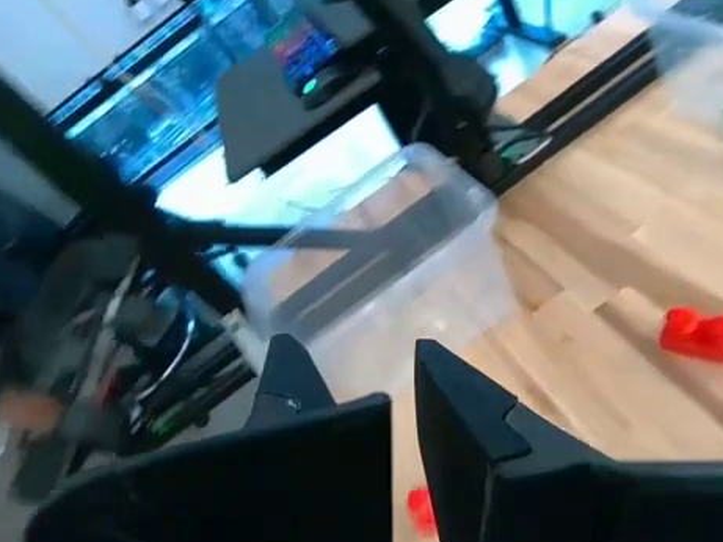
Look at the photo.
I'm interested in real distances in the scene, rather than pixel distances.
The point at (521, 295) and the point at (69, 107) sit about 296cm from each other.
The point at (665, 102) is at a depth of 62cm.
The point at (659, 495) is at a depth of 4cm.
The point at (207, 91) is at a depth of 291cm.
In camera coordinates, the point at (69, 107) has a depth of 276cm.
